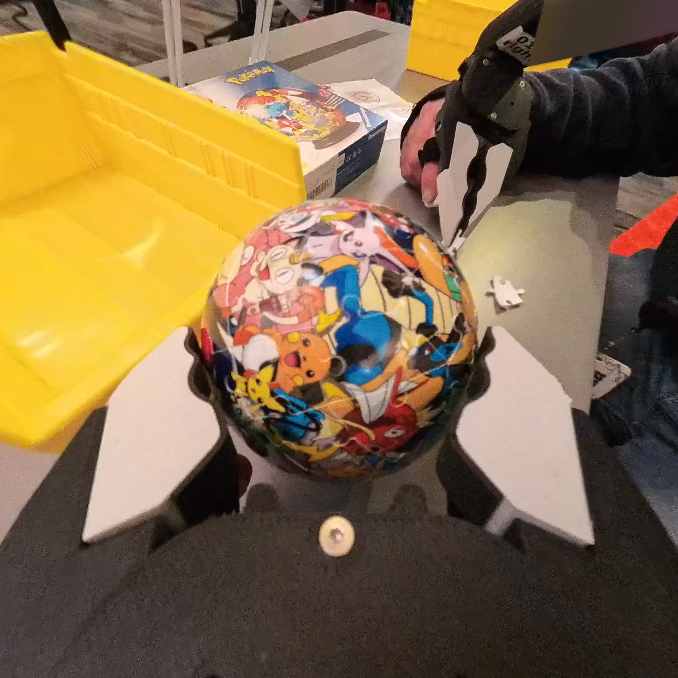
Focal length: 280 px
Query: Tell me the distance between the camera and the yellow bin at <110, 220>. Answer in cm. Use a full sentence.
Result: The camera depth at the yellow bin at <110, 220> is 27.5 cm.
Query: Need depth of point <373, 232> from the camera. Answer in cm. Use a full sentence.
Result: The distance between the lens and point <373, 232> is 9.6 cm.
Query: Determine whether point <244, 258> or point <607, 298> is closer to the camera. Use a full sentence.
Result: Between point <244, 258> and point <607, 298>, the one more in the foreground is point <244, 258>.
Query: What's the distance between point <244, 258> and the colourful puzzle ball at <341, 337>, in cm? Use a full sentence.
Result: The 3D distance between point <244, 258> and the colourful puzzle ball at <341, 337> comes to 4.7 cm.
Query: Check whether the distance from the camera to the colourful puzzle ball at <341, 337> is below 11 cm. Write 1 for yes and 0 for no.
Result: 1
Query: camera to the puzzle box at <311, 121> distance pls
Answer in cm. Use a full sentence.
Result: From the lens, the puzzle box at <311, 121> is about 31.4 cm away.
